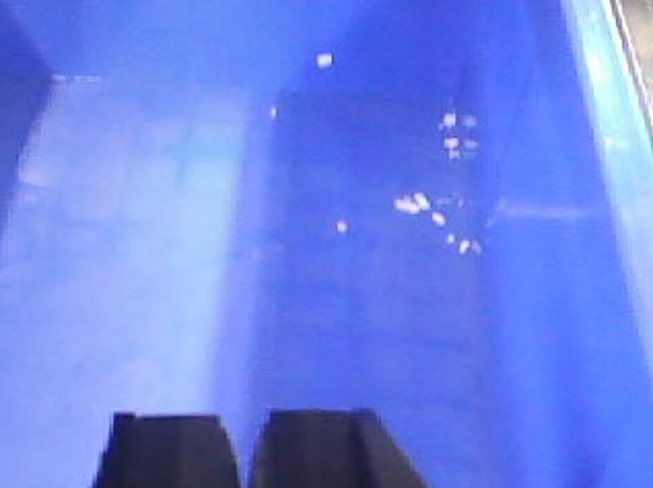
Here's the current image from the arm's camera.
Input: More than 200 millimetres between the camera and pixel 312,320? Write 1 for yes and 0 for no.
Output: 1
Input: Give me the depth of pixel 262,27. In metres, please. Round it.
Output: 0.57 metres, roughly.
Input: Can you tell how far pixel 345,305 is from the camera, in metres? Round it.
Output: Looks like 0.50 metres.
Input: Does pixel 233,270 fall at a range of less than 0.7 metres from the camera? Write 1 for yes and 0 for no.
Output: 1
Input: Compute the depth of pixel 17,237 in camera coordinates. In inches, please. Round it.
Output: Somewhere near 20 inches.
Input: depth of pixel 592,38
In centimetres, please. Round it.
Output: Its depth is about 38 centimetres.
